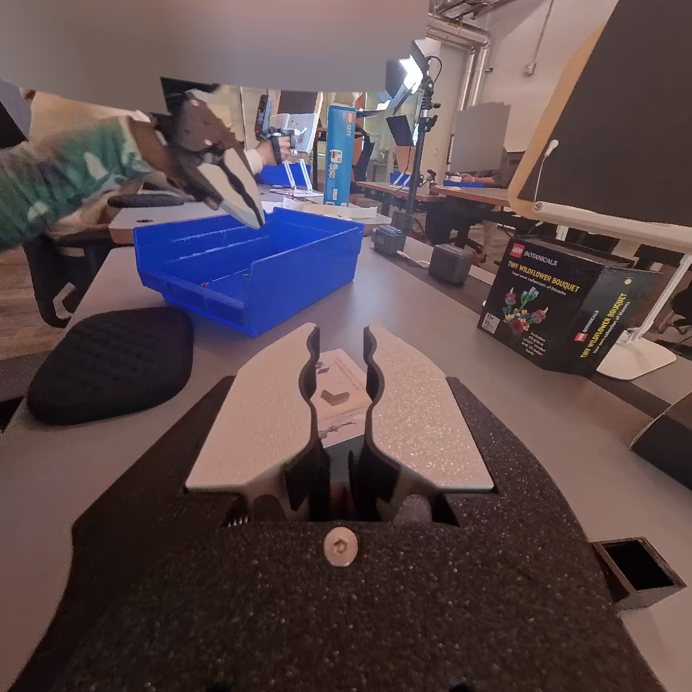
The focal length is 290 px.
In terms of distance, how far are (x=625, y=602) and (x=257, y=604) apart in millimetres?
220

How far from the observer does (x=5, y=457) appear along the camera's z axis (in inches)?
8.52

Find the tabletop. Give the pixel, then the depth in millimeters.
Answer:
(430, 318), 455 millimeters

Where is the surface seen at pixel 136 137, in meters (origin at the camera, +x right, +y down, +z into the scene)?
(-0.242, -0.240, 0.335)

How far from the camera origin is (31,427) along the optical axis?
0.781 ft

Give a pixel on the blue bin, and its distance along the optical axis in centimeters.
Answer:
(299,262), 38.0 centimeters

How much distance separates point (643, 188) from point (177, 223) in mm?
600

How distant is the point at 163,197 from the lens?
849 millimetres

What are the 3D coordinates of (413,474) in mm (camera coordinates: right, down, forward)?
(15, 29, 66)

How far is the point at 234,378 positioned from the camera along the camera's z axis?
93 mm

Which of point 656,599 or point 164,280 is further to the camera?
point 164,280

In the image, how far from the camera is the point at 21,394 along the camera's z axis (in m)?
0.317

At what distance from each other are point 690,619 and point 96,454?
40.0 centimetres

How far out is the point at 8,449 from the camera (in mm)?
221

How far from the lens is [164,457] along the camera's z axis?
0.069 meters

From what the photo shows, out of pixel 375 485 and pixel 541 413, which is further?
pixel 541 413

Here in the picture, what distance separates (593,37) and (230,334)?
612mm

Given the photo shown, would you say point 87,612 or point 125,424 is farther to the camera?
point 125,424

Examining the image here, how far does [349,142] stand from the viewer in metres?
0.785
